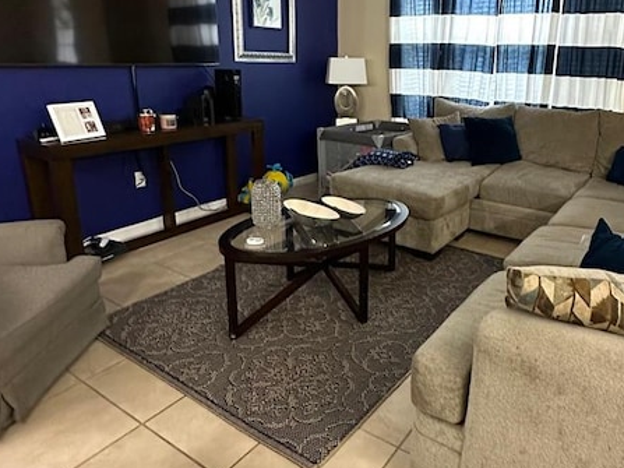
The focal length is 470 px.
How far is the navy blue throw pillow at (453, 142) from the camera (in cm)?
361.3
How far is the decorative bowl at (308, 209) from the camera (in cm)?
235.8
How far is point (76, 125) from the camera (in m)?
2.752
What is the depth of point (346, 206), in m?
2.486
